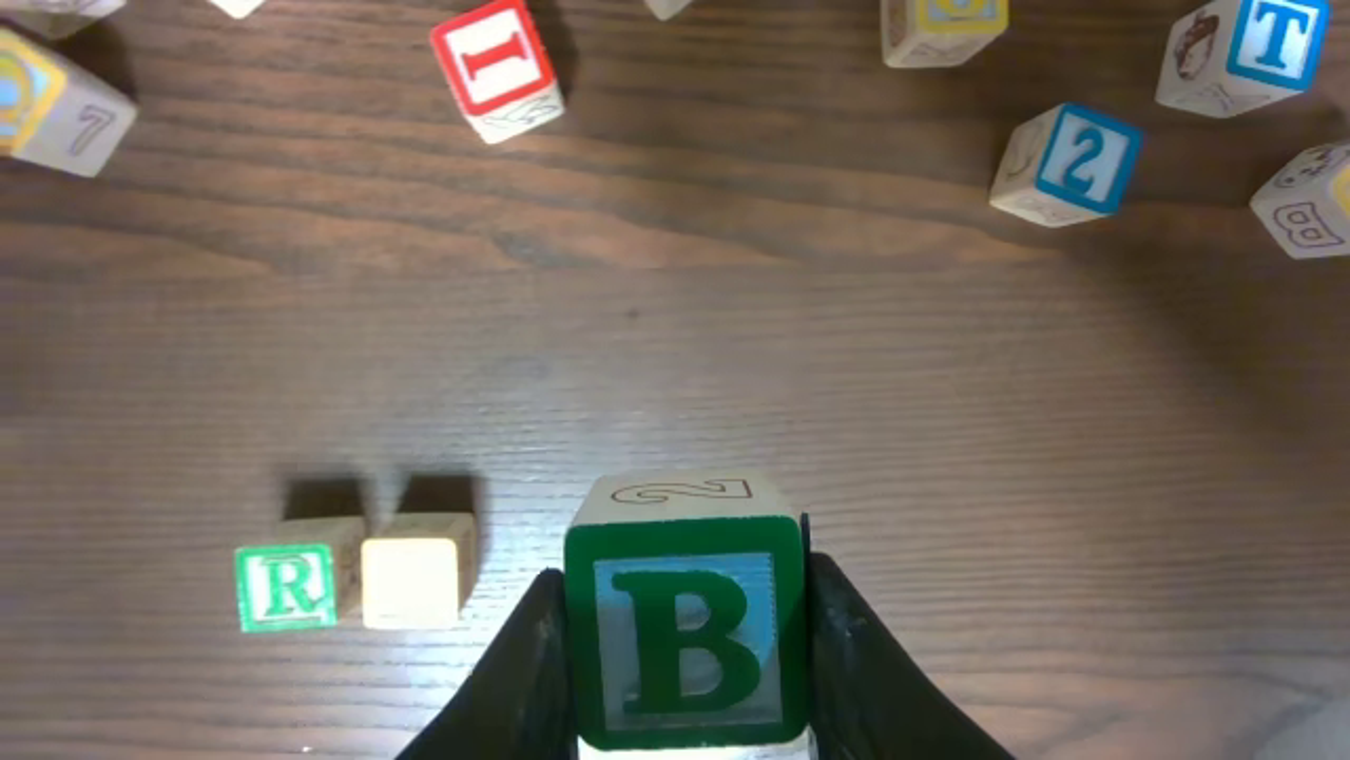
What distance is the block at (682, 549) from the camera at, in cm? 8.4 centimetres.
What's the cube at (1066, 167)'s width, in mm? 39 millimetres.
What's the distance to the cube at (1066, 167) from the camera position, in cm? 22.1 centimetres.
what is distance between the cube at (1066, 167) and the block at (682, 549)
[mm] 207 millimetres.
